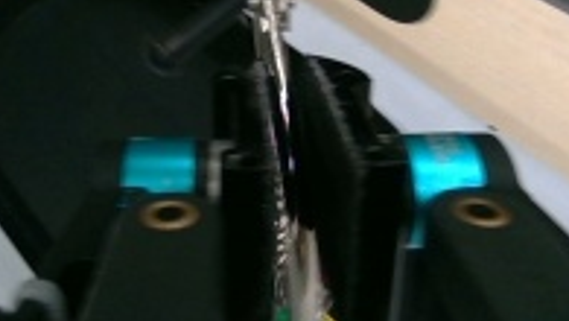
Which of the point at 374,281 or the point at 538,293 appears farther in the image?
the point at 374,281

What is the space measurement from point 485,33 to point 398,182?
28.1 cm

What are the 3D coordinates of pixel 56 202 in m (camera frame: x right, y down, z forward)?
(-0.116, 0.021, 0.317)

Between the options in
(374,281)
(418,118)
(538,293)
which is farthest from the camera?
(418,118)

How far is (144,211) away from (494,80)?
0.287 m

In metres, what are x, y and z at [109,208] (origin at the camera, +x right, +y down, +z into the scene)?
(-0.023, 0.006, 0.081)

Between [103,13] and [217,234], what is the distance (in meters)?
0.326

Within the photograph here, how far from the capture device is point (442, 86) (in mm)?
329

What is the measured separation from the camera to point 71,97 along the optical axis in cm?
34.2

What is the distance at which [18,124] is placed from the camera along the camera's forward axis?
1.120ft

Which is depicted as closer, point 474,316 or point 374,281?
point 474,316

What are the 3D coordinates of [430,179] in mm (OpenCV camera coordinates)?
(18, 2, 81)

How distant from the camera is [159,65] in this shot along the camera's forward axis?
10.2 cm

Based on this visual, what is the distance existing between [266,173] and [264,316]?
0.75 inches

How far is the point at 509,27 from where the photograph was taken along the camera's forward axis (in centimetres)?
33.6

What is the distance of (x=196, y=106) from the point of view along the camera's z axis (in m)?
0.324

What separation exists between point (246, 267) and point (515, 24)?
0.962 ft

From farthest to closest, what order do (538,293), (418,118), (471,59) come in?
1. (471,59)
2. (418,118)
3. (538,293)

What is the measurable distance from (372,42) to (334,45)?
2.7 cm

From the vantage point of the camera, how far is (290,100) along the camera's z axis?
0.106 meters

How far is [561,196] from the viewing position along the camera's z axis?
279mm

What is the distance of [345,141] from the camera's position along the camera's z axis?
0.085 meters

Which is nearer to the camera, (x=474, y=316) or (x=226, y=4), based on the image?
(x=474, y=316)
